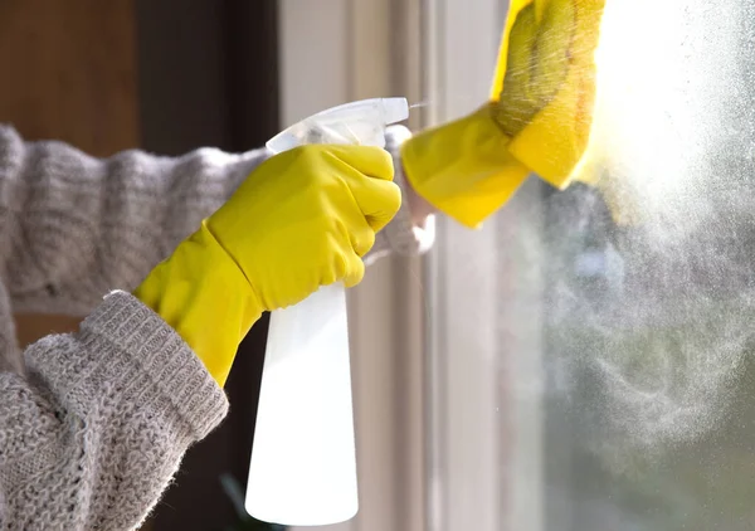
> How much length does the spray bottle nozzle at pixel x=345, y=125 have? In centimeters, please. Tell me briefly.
close to 9.3cm
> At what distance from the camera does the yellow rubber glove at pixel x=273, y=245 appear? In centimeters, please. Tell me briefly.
Maybe 79.8cm.
